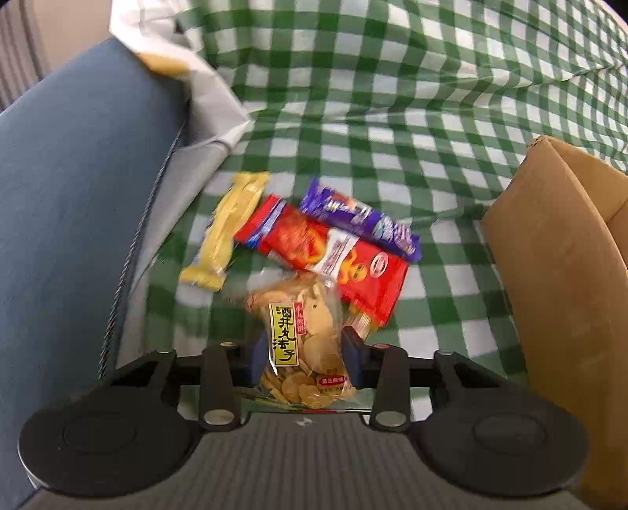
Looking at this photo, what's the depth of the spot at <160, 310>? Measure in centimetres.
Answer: 18.8
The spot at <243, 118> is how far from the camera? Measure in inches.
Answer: 10.4
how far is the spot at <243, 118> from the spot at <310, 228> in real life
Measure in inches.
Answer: 5.3
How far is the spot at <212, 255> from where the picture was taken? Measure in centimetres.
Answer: 22.3
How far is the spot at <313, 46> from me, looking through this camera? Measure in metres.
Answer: 0.308
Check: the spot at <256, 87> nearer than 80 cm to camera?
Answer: yes
